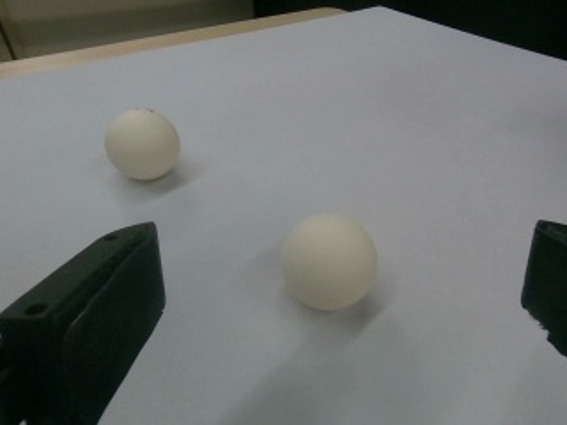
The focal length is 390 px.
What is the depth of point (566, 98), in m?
0.361
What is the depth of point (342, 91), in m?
0.338
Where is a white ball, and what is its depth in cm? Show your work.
Location: (142, 140)
Opposite edges: (119, 168), (167, 120)
Size in the image = sqrt((167 - 119)**2 + (168 - 120)**2) = 68 px
Real size ~ 3.6 cm
Depth = focal length * real size / size in the image = 390 * 3.6 / 68 = 20.6 cm
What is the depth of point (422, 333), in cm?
16.0
